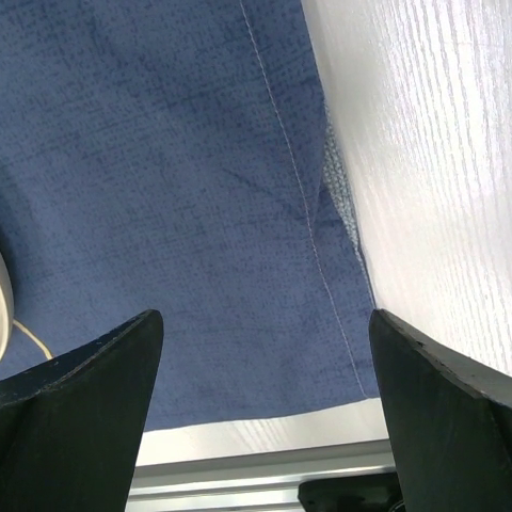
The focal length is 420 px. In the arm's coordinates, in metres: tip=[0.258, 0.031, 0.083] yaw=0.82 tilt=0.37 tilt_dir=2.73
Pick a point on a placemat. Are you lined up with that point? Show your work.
Placemat: at (147, 160)
Spot straight below the gripper: (283, 232)
Offset right in the picture ≈ -0.065 m
Offset up in the picture ≈ 0.034 m
Picture right, in the arm's axes = (cos(yaw), sin(yaw)) = (cos(0.82), sin(0.82)) = (0.682, 0.731)
Picture up, in the arm's axes = (-sin(yaw), cos(yaw)) = (-0.731, 0.682)
Move = offset right * picture right + offset up * picture up = -0.065 * (0.682, 0.731) + 0.034 * (-0.731, 0.682) = (-0.069, -0.024) m
New position = tip + move = (0.258, 0.031) + (-0.069, -0.024) = (0.189, 0.007) m
Length of the move = sqrt((-0.069)^2 + (-0.024)^2) = 0.073 m
Lined up (within 0.02 m)? 0.073 >= 0.02, so no
